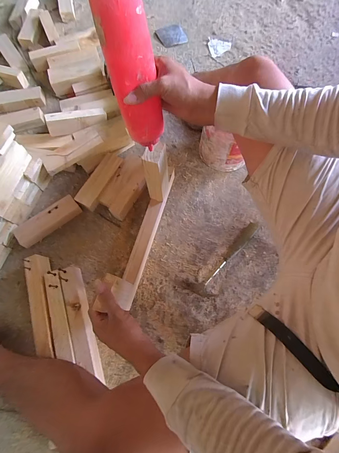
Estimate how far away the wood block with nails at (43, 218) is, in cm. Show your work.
Edges: (17, 242), (77, 202)
Actual size ≈ 21.1 cm
Size in the image = √((77 − 17)² + (242 − 202)²) = 72 px
Focal length ≈ 230 px
Distance from the camera = focal length × actual size ÷ size in the image = 230 × 21.1 ÷ 72 = 67.4 cm
